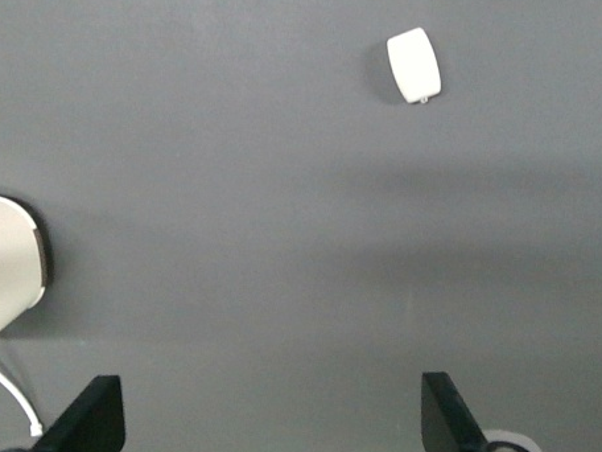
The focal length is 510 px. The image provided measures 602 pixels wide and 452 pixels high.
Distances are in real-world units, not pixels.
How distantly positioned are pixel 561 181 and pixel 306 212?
25.9 cm

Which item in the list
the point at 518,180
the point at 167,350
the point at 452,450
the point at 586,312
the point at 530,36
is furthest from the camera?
the point at 167,350

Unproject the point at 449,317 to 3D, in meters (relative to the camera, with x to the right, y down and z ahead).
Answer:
(0.164, 0.101, 0.566)

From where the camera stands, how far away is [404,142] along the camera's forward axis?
0.507 meters

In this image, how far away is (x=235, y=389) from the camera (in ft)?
2.022

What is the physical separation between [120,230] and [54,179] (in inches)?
3.43

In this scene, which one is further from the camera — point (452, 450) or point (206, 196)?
point (206, 196)

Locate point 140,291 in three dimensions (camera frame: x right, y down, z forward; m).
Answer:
(-0.182, 0.074, 0.582)

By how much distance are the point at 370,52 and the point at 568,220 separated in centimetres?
26.5

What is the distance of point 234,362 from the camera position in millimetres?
604

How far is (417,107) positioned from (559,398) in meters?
0.377

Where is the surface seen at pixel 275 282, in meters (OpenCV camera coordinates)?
(-0.028, 0.062, 0.567)

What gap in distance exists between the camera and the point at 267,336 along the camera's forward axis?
1.935 feet

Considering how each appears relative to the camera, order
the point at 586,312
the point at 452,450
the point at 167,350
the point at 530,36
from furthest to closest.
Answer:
1. the point at 167,350
2. the point at 586,312
3. the point at 530,36
4. the point at 452,450

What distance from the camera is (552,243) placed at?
1.739 feet

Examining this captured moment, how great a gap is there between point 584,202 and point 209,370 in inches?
17.79

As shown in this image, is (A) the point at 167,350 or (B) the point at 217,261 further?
(A) the point at 167,350

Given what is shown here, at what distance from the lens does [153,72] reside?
1.645 feet

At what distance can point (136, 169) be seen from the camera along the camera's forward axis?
0.535m

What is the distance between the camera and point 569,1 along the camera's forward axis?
17.89 inches

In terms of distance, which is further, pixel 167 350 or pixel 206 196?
pixel 167 350

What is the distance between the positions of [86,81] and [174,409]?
1.292 feet

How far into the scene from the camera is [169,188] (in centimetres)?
54.0
